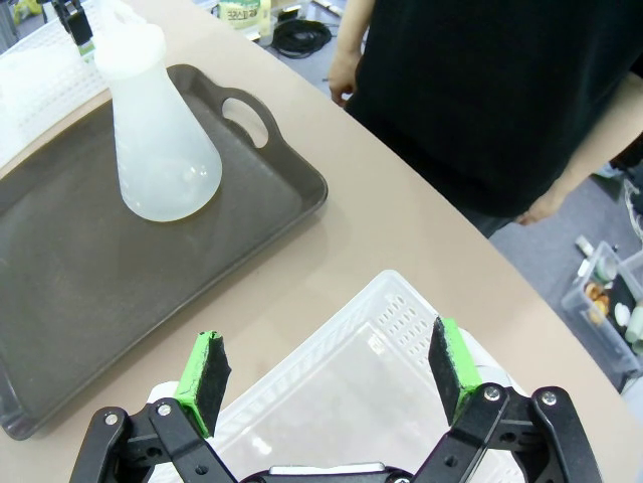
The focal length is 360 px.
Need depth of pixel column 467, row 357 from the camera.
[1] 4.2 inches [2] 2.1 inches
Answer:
1
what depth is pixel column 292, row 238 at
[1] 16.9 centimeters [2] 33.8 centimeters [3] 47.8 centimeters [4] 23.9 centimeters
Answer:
2
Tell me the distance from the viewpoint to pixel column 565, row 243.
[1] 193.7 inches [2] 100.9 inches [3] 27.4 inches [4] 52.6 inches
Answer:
4
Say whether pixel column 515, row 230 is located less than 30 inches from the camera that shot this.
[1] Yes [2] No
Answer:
2
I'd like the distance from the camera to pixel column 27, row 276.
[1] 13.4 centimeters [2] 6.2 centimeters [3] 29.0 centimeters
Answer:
3
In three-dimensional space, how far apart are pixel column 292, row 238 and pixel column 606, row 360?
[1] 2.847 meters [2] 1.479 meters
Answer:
2
